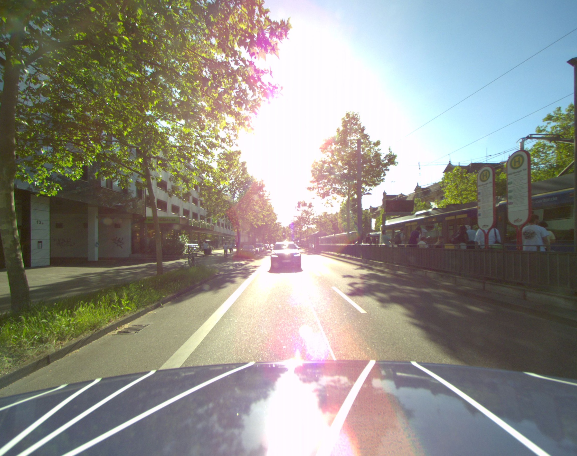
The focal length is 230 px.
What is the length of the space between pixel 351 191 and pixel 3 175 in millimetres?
18414

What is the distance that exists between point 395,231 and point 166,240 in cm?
2468

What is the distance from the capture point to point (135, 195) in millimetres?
21732

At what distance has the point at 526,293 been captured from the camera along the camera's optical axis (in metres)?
5.11

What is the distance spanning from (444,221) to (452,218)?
580mm

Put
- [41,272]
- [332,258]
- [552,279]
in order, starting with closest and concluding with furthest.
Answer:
[552,279]
[41,272]
[332,258]

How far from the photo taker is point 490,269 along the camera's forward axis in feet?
19.1

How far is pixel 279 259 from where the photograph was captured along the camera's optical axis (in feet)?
45.6

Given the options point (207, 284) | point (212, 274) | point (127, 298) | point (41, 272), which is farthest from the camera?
point (41, 272)

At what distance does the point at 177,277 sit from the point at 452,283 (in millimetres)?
9643

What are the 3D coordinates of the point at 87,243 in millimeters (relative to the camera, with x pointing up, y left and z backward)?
(-1496, 18796, -22328)

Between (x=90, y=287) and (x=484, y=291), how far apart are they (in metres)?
12.8

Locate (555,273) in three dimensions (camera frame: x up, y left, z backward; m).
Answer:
(-0.88, -5.25, -4.40)

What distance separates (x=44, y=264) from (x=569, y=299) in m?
22.3

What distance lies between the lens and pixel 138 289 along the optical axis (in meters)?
6.69

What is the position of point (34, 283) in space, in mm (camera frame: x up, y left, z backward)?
(-2247, 10156, -9520)

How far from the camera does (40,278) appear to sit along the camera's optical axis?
1065cm

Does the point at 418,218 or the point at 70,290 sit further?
the point at 418,218

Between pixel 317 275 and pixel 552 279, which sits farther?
pixel 317 275

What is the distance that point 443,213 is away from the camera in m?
13.3

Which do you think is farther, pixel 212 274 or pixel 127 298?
pixel 212 274

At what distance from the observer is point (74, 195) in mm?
15387

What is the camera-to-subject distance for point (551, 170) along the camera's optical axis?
69.6 ft
